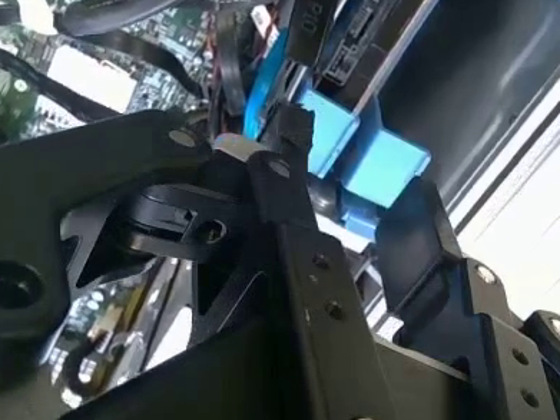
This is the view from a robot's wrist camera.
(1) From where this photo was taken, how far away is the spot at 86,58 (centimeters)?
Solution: 31.7
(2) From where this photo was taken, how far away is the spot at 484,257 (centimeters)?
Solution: 40.6
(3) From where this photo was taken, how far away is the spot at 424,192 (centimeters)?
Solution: 14.5
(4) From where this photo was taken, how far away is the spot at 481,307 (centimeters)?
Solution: 10.6
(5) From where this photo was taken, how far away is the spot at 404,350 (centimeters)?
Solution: 9.2
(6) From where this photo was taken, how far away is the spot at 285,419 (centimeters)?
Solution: 7.0
